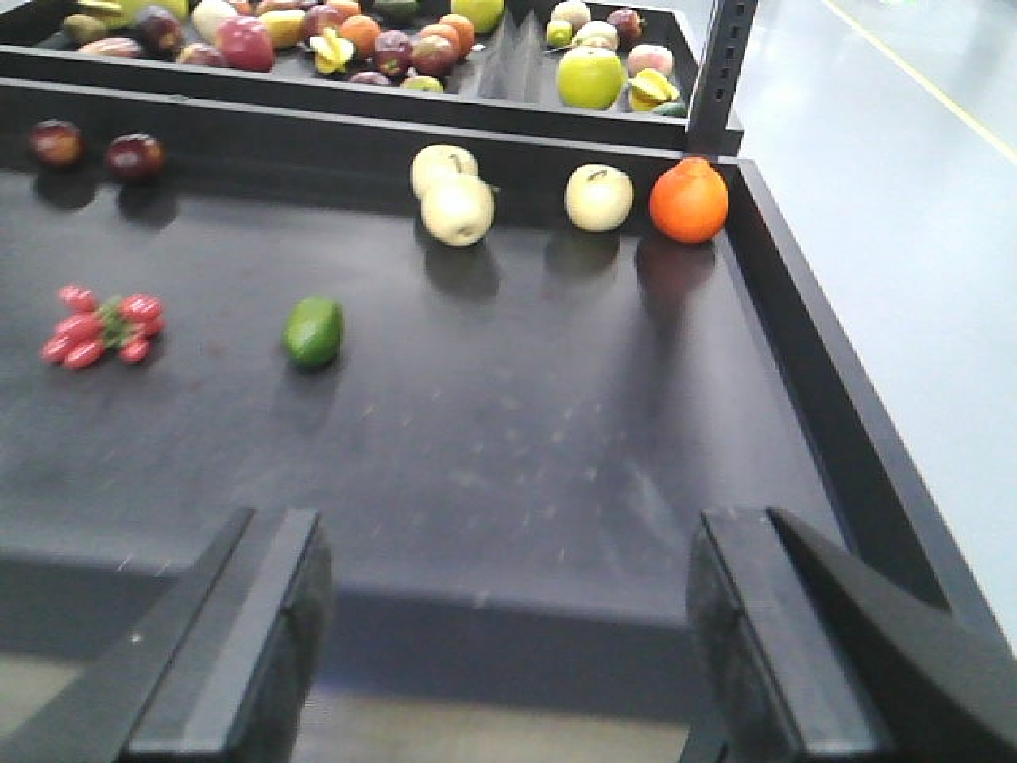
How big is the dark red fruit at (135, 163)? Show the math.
Physical size ≈ 5.6 cm
Opposite edges: (135, 134), (135, 182)
Size in pixels = 182 - 134 = 48 px
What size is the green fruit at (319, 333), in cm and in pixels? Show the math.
Physical size ≈ 4.8 cm
Opposite edges: (287, 325), (342, 339)
Size in pixels = sqrt((342 - 287)^2 + (339 - 325)^2) = 57 px
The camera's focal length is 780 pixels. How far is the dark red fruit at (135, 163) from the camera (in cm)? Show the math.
Distance from the camera = focal length * physical size / size in pixels = 780 * 5.6 / 48 = 91.0 cm
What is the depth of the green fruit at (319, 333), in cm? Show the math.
Distance from the camera = focal length * physical size / size in pixels = 780 * 4.8 / 57 = 65.7 cm
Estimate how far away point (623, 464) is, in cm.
62.3
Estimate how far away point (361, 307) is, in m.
0.784
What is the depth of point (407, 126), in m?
1.017
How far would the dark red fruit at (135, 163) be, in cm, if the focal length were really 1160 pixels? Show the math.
Distance from the camera = focal length * physical size / size in pixels = 1160 * 5.6 / 48 = 135.3 cm
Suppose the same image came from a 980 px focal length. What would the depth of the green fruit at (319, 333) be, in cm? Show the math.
Distance from the camera = focal length * physical size / size in pixels = 980 * 4.8 / 57 = 82.5 cm
